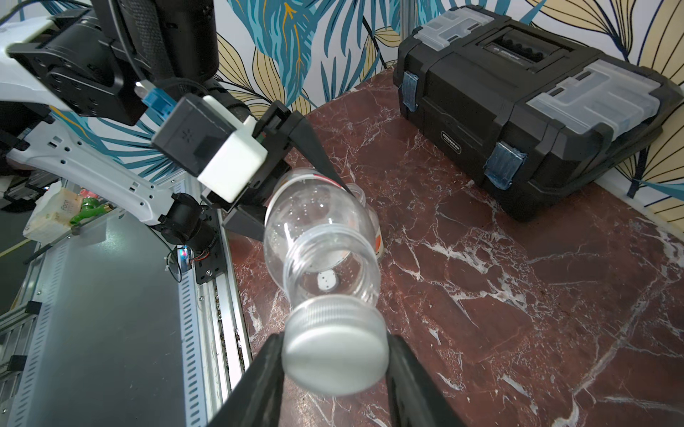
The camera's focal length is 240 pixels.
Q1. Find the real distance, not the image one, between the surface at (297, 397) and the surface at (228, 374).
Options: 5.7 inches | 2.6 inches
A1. 5.7 inches

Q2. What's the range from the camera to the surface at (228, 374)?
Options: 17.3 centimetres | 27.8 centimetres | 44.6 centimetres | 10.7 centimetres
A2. 44.6 centimetres

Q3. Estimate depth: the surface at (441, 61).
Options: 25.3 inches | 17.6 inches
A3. 17.6 inches

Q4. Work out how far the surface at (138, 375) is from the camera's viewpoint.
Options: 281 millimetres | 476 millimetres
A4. 476 millimetres

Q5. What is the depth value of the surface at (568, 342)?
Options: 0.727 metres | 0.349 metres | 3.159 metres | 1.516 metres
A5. 0.349 metres

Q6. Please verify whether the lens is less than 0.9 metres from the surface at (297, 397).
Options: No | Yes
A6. Yes

